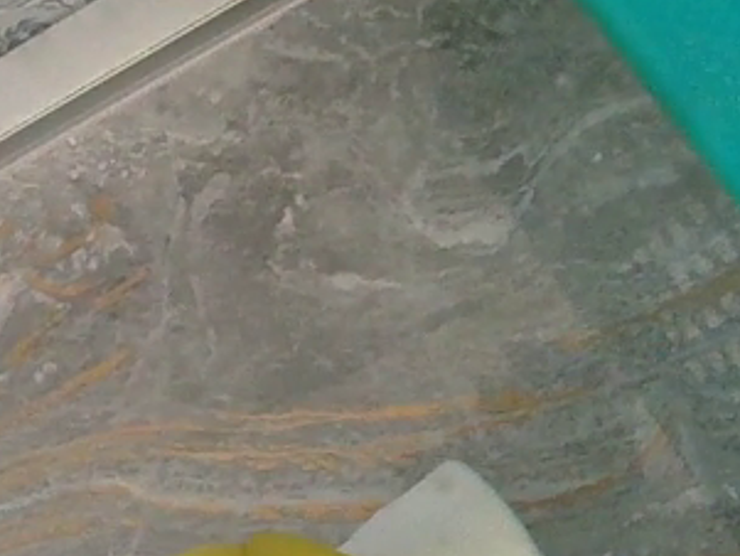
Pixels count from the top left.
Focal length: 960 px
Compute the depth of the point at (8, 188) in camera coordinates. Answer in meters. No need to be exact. 0.21
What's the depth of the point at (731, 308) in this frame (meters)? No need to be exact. 0.19
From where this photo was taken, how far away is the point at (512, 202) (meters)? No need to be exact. 0.19
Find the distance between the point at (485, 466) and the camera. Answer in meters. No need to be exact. 0.19
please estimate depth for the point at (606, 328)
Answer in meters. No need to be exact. 0.19
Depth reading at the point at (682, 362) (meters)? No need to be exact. 0.19
